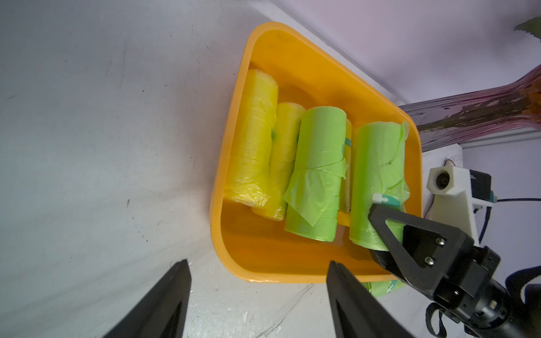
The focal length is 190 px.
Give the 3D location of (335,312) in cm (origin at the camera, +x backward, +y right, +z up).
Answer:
(-8.8, 3.2, -6.4)

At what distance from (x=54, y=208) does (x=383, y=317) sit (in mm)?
233

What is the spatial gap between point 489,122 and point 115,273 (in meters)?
0.528

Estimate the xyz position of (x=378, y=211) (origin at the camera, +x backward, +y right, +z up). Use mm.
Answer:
(-199, 117, -44)

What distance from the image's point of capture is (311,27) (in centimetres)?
35.7

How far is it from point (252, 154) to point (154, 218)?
4.50 inches

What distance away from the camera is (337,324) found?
0.284ft

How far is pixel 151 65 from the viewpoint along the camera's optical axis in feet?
0.659

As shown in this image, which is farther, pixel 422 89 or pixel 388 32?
pixel 422 89

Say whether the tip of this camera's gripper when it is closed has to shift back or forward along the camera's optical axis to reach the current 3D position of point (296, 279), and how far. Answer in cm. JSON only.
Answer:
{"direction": "forward", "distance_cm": 8.4}

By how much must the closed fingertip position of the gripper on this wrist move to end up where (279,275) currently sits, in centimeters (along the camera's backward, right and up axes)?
(-7.6, 1.2, -4.1)

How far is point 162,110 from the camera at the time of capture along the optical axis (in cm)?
20.2

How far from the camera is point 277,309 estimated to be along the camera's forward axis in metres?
0.246

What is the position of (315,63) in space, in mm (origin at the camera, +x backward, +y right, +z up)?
(-243, 62, 124)

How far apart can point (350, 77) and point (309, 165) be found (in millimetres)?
148

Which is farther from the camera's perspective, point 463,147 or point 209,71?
point 463,147

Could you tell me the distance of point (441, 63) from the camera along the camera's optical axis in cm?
40.0

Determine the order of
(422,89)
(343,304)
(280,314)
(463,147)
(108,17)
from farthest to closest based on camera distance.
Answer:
(463,147), (422,89), (280,314), (108,17), (343,304)

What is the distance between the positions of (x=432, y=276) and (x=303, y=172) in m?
0.147

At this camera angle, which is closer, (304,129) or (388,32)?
(304,129)

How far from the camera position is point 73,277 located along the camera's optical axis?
0.157 metres

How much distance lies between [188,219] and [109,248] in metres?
0.069

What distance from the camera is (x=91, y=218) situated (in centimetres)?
16.6

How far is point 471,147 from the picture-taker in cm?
65.3

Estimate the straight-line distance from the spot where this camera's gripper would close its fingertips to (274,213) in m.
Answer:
0.107

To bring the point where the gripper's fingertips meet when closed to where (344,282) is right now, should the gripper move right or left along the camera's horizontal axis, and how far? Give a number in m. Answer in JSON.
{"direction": "right", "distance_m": 0.033}

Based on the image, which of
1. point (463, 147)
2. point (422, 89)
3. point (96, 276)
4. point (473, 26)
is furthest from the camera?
point (463, 147)
